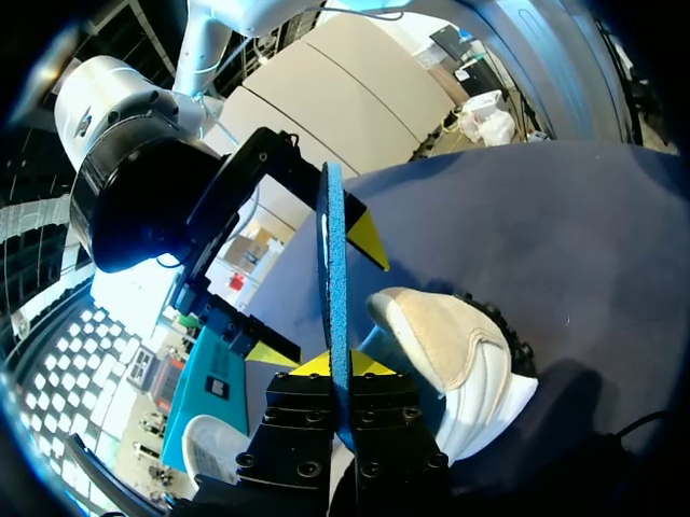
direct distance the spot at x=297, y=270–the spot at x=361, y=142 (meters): 1.9
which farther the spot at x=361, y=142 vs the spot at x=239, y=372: spot at x=361, y=142
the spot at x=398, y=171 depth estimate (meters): 0.5
